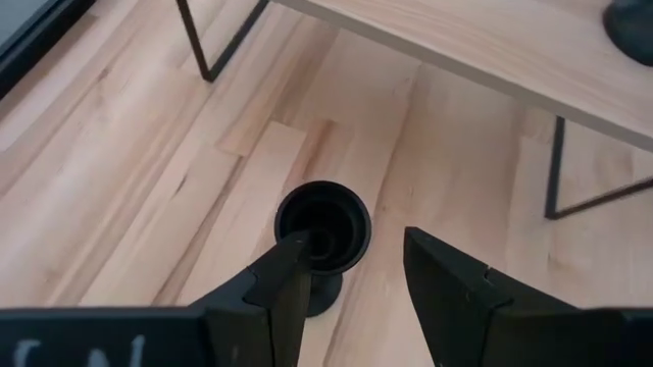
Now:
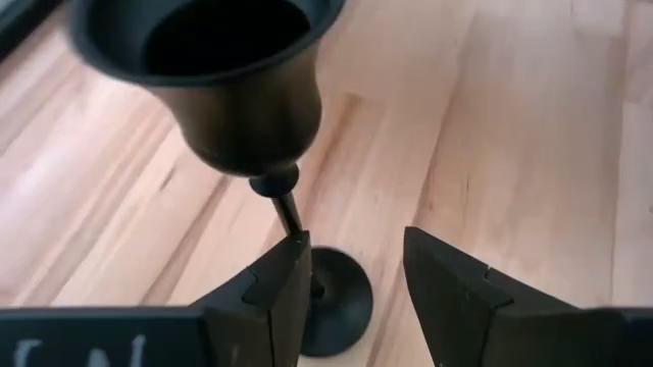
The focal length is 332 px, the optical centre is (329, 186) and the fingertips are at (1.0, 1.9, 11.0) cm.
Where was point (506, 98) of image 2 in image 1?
[442, 128]
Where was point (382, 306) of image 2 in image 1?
[348, 282]
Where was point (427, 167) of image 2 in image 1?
[381, 180]
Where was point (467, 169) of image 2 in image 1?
[411, 182]
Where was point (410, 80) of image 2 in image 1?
[373, 109]
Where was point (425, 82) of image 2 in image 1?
[384, 112]
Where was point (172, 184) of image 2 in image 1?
[186, 186]
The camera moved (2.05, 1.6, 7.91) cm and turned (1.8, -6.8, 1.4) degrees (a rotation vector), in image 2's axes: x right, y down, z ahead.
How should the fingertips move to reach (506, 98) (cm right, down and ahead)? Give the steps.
In image 1: (442, 128)
Lens distortion: small
With the camera's turn undone = (442, 128) rotated by (-1.8, 6.8, -1.4) degrees = (486, 133)
Shift in y = 133 − 98 = 35 px
Pixels from centre = 133 − 186 = -53 px
Depth = (focal length × move down − pixels from centre × move ahead) ÷ shift = (332 × 1.6 − (-53) × 7.91) ÷ 35 = (531.2 − (-419.23)) ÷ 35 = 950.43 ÷ 35 = 27.2 cm
Right of the camera ≈ 14.8 cm
Down from the camera ≈ -7.3 cm
Offset = (right, down, depth) − fingertips = (14.8, -7.3, 27.2) − (1.0, 1.9, 11.0) = (13.8, -9.2, 16.2) cm
Is that point where the fingertips would close? no
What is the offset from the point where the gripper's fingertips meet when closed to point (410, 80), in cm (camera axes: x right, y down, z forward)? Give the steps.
In image 1: (373, 109)
Lens distortion: small
With the camera's turn undone = (373, 109) rotated by (-1.8, 6.8, -1.4) degrees = (412, 117)
Shift in y = 117 − 80 = 37 px
Pixels from centre = 117 − 186 = -69 px
Depth = (focal length × move down − pixels from centre × move ahead) ÷ shift = (332 × 1.6 − (-69) × 7.91) ÷ 37 = (531.2 − (-545.79)) ÷ 37 = 1076.99 ÷ 37 = 29.1 cm
Right of the camera = (x − centre x) × depth ÷ focal length = (410 − 329) × 29.1 ÷ 332 = 7.1 cm
Down from the camera = (y − centre y) × depth ÷ focal length = (80 − 186) × 29.1 ÷ 332 = -9.3 cm
Offset = (right, down, depth) − fingertips = (7.1, -9.3, 29.1) − (1.0, 1.9, 11.0) = (6.1, -11.2, 18.1) cm
Is that point where the fingertips would close? no
